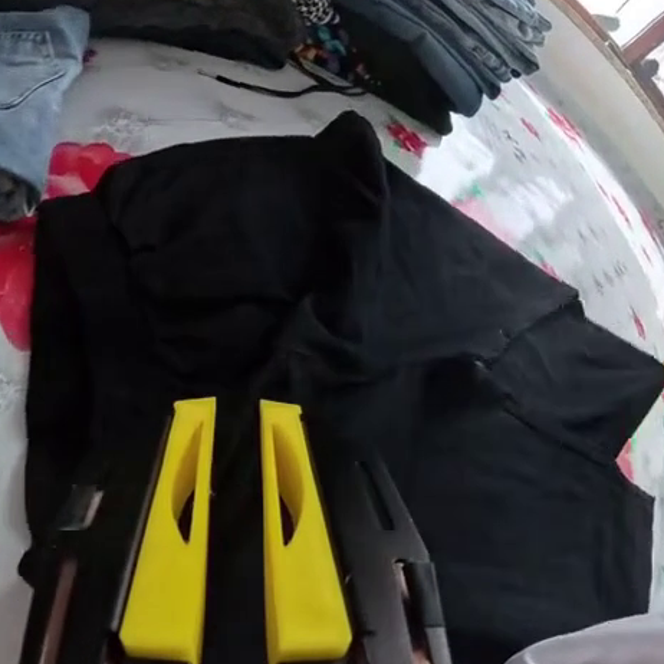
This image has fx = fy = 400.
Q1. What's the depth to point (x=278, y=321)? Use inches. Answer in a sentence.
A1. It's 12.4 in away.

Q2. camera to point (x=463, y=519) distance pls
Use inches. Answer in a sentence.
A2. It's roughly 14.3 in from the lens.

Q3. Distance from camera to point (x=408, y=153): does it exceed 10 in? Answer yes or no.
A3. yes

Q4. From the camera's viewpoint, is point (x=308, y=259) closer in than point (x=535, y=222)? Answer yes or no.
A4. yes

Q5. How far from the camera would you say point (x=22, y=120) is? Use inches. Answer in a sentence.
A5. I'd say 8.9 in.

